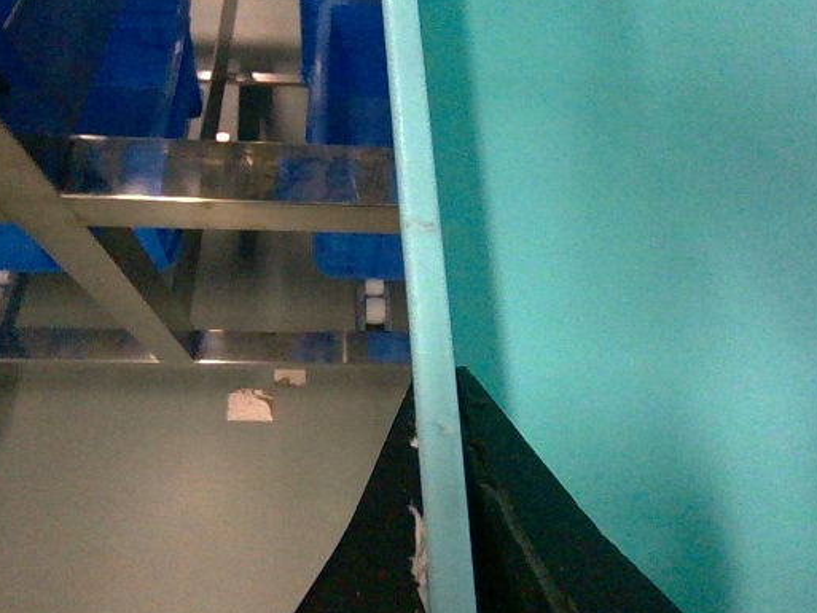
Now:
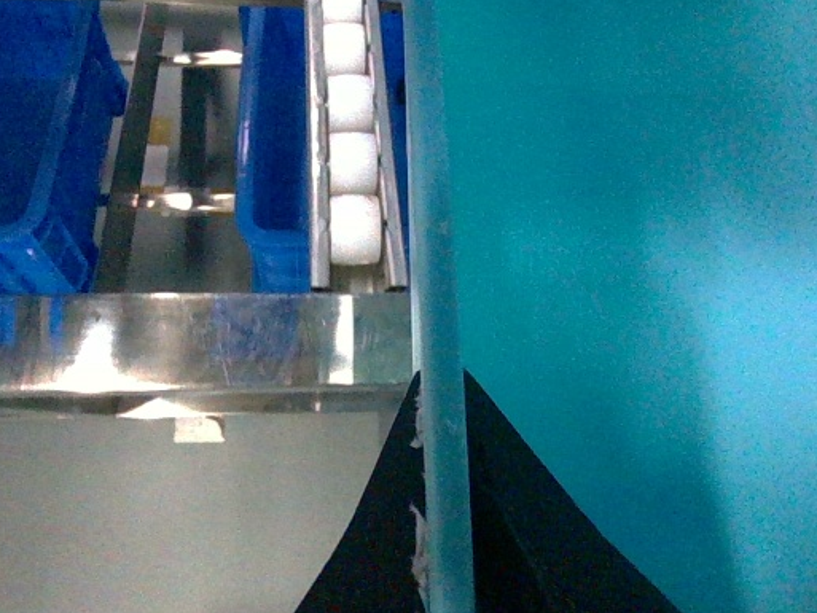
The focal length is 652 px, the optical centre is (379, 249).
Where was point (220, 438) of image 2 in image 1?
[269, 418]
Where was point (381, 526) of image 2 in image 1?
on the gripper
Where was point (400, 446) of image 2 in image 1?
on the gripper
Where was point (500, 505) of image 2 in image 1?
on the gripper
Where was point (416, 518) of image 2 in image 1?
on the gripper
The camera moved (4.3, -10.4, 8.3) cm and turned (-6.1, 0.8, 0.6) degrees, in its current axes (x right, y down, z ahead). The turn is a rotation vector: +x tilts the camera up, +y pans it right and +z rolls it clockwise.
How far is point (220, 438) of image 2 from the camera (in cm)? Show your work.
Same point in image 1: (269, 418)
Lens distortion: small
Without the rotation = (269, 418) rotated by (6.1, -0.8, -0.6) degrees = (263, 347)
Disparity in y = 347 − 438 = -91 px
Pixels from centre = 347 − 249 = 98 px
Depth = (focal length × move down − pixels from centre × move ahead) ÷ disparity = (652 × (-10.4) − 98 × 8.3) ÷ (-91) = (-6780.8 − 813.4) ÷ (-91) = -7594.2 ÷ (-91) = 83.5 cm
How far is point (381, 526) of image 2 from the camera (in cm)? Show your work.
Same point in image 1: it moves with the camera, so can't triangulate
Depth by eye ≈ 6.7 cm
